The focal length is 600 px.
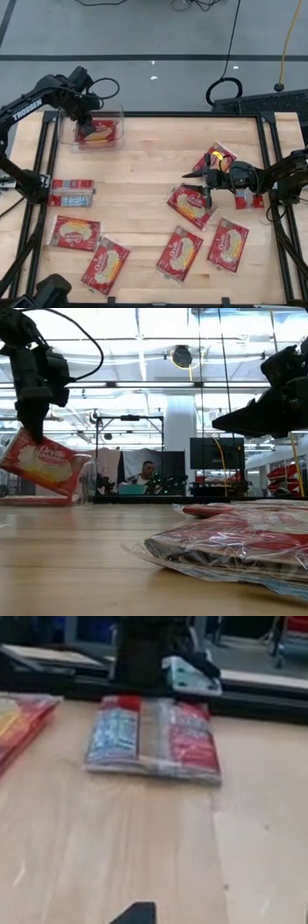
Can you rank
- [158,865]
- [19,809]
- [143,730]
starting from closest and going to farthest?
[158,865]
[19,809]
[143,730]

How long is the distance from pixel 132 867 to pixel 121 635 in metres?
0.313

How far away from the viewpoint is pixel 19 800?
0.400m

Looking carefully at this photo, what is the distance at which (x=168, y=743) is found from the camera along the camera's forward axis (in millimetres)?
489

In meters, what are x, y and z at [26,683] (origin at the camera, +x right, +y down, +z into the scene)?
(-0.122, -0.082, 0.591)

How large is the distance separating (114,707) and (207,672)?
0.123 metres

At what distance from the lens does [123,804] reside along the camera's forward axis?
1.346 ft

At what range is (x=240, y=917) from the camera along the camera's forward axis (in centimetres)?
31.0

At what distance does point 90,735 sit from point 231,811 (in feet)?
0.517

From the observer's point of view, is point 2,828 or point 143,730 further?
point 143,730

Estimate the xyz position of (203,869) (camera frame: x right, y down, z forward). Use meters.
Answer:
(0.029, 0.058, 0.348)

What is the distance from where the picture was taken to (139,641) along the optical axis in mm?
590

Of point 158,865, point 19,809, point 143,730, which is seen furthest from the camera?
point 143,730

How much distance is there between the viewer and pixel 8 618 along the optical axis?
101.36 inches

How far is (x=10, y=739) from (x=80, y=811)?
0.340 feet

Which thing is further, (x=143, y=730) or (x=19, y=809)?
(x=143, y=730)

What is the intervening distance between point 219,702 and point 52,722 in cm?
16.8

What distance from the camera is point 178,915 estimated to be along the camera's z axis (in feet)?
1.000

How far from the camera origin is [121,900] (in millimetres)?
312

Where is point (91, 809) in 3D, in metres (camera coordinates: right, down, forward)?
(-0.041, 0.027, 0.400)

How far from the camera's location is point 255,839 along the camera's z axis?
1.266 ft

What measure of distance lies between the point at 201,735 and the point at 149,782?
8.7 centimetres
